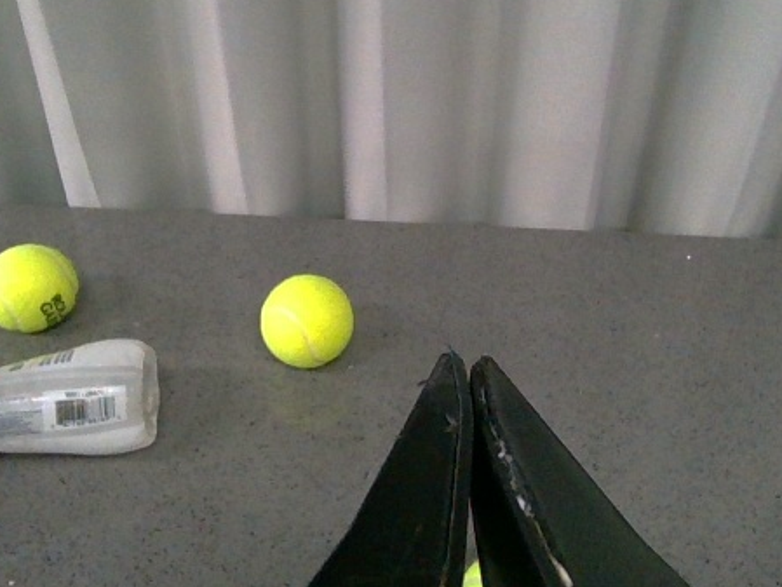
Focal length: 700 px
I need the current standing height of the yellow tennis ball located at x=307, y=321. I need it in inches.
2 in
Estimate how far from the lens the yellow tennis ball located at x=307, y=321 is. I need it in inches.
19 in
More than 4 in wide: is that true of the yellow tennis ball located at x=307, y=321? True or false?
false
